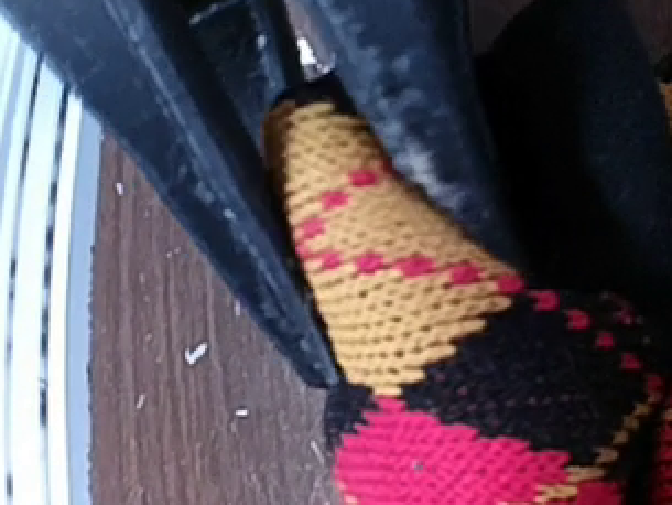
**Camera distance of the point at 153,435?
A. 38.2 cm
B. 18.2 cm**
B

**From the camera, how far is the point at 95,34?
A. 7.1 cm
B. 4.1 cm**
A

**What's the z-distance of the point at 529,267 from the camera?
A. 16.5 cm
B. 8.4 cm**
B

